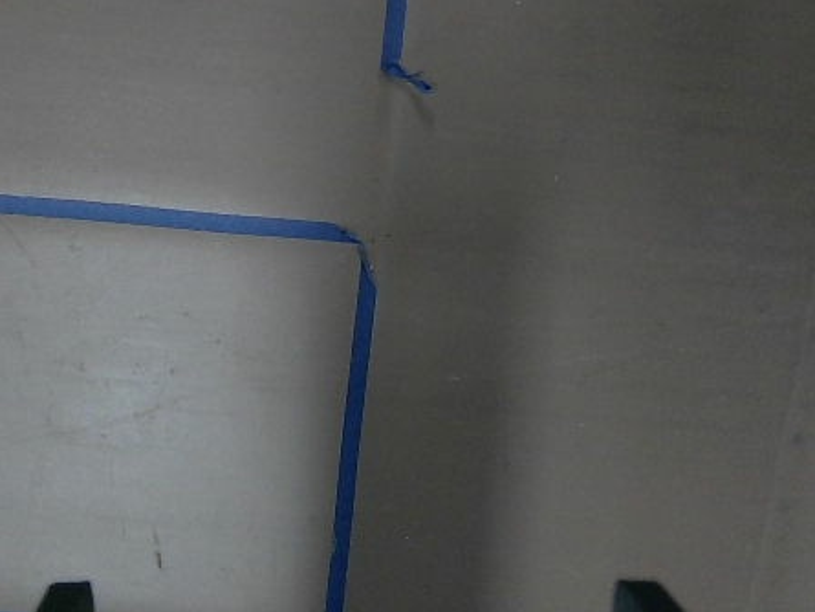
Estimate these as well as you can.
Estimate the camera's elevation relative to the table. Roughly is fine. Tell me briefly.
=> It's 45 centimeters up.
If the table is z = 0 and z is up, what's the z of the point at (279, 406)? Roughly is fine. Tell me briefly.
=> Its height is 0 centimeters.
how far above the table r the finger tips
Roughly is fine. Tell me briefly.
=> I'd estimate 30 centimeters.
